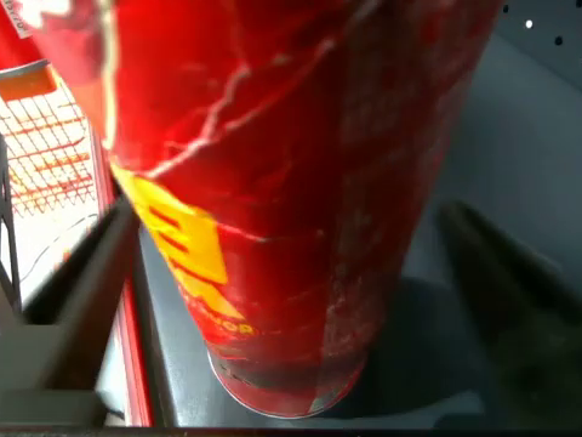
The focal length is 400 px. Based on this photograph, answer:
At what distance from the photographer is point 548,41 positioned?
275 mm

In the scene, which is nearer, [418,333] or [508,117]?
[418,333]

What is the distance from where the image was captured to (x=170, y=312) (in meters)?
0.208

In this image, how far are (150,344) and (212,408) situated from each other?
45 millimetres

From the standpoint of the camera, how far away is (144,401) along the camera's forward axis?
176mm

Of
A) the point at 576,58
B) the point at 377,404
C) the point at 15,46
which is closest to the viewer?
the point at 15,46

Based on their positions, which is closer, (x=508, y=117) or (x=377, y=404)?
(x=377, y=404)

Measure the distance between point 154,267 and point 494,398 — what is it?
182 millimetres

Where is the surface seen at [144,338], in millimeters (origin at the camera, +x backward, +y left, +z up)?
(-195, 74, -60)

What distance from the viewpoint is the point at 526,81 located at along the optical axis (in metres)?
0.296

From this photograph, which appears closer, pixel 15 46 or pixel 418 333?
pixel 15 46

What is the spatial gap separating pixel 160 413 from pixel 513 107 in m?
0.293

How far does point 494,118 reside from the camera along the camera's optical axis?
0.283 m

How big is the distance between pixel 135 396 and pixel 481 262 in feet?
0.521

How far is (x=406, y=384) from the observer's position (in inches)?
7.24

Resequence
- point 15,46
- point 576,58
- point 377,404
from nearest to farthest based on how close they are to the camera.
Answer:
point 15,46, point 377,404, point 576,58

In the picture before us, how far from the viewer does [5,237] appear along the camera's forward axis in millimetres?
396

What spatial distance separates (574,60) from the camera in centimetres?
26.4

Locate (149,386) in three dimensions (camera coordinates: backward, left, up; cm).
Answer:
(-18.2, 6.6, -7.9)

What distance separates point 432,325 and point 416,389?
0.032m

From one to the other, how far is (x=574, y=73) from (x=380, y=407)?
0.243 m

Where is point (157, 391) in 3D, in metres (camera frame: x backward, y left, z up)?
(-0.182, 0.063, -0.081)

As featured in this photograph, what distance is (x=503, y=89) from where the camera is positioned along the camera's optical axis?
300 mm
